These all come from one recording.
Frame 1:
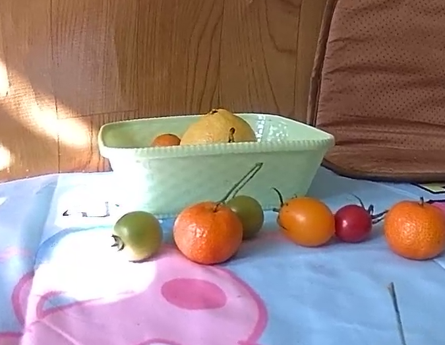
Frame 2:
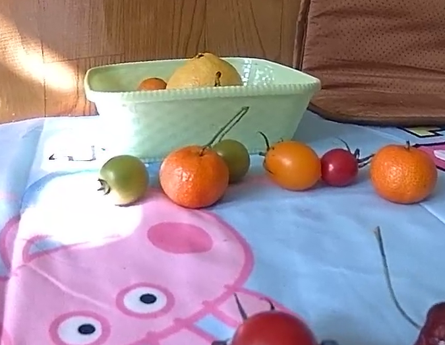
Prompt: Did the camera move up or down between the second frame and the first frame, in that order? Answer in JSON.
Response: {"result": "up"}

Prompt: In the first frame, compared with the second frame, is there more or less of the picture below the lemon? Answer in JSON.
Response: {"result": "less"}

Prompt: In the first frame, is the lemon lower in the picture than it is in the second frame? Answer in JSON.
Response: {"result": "yes"}

